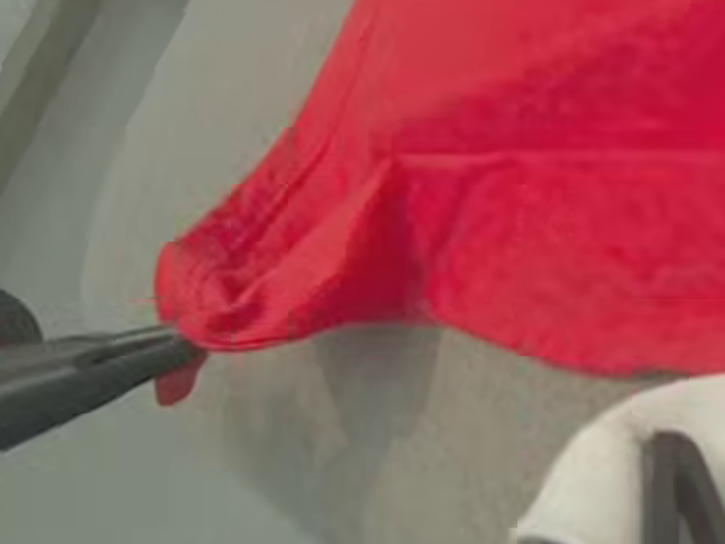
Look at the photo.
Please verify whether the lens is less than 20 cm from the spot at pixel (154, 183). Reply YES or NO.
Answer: NO
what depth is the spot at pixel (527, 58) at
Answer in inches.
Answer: 9.3
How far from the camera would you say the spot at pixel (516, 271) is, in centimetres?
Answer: 21.9
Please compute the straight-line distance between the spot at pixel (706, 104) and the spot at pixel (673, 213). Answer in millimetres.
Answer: 27
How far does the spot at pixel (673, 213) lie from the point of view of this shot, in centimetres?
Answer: 18.0
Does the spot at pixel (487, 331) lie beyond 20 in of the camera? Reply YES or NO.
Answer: NO
